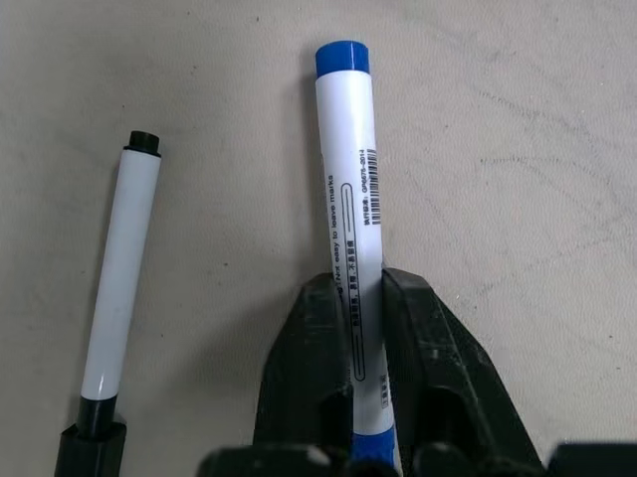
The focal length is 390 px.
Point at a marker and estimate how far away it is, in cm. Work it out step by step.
Pixel: (343, 81)
Endpoints: (331, 255), (381, 251)
Span in the image = √((381 − 331)² + (255 − 251)²) = 50 px
True span ≈ 1.2 cm
Distance = focal length × true span ÷ span in the image = 390 × 1.2 ÷ 50 = 9.4 cm
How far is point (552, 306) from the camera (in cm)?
10.6
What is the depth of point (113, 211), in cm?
10.2
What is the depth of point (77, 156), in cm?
10.7
